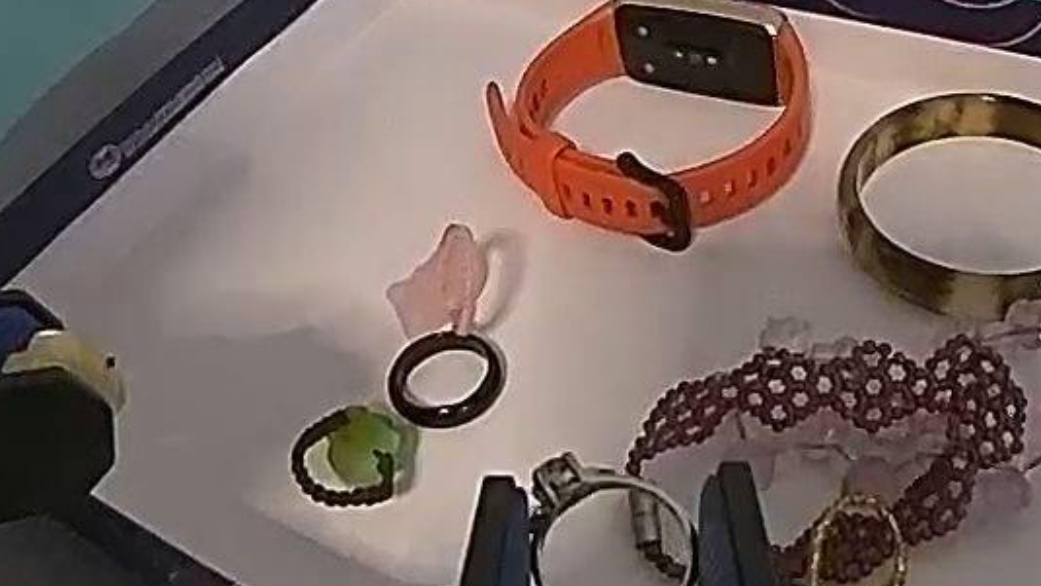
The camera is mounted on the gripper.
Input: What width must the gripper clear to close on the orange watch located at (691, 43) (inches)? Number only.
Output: 3
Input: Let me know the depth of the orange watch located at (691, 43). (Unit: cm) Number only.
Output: 28
